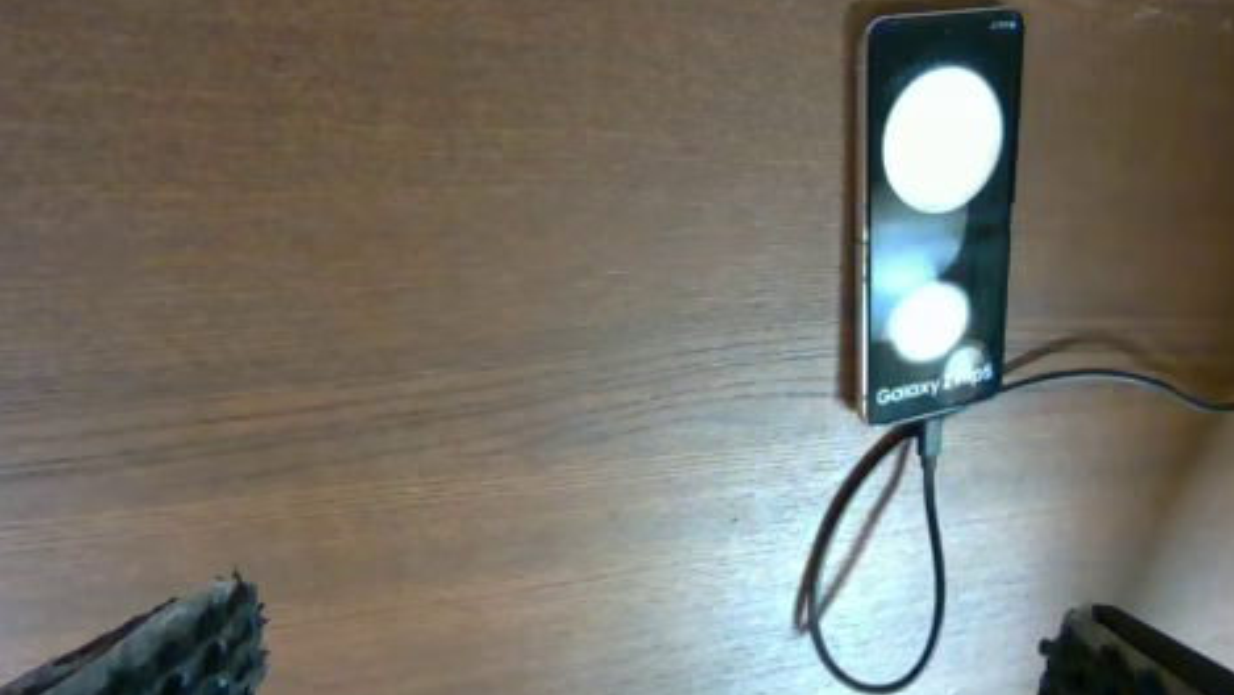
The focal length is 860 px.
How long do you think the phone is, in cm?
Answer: 16.4 centimeters.
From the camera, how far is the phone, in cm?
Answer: 32.7 centimeters.
